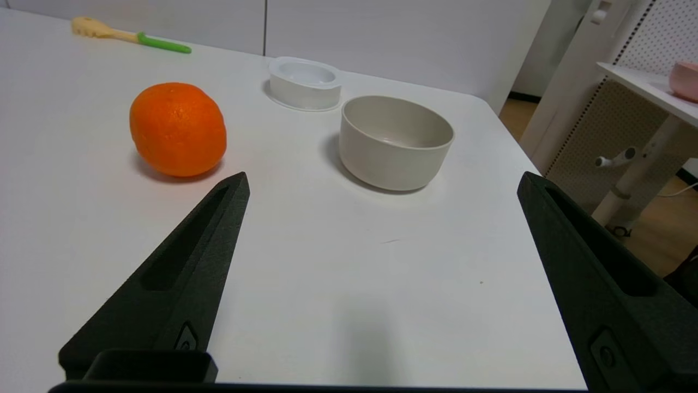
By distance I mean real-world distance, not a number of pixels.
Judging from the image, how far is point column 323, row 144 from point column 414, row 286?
Straight line: 20.7 centimetres.
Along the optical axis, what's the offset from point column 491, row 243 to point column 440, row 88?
Around 33.5 centimetres deeper.
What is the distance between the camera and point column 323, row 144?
The camera is 40.1 centimetres from point column 323, row 144.
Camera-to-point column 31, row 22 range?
About 53.5 centimetres.
